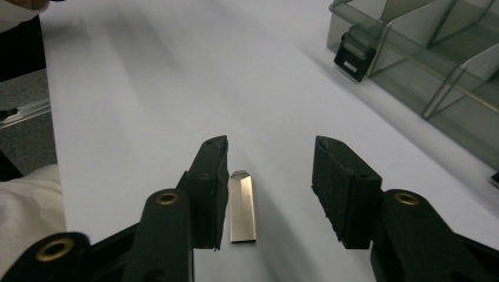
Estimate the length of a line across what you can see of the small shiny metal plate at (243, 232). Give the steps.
True size: about 3.8 cm
Edges: (240, 170), (243, 241)
Size in pixels = sqrt((243 - 240)^2 + (241 - 170)^2) = 71 px
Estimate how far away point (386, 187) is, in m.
0.138
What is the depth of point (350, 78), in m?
0.191
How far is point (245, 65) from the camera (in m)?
0.208
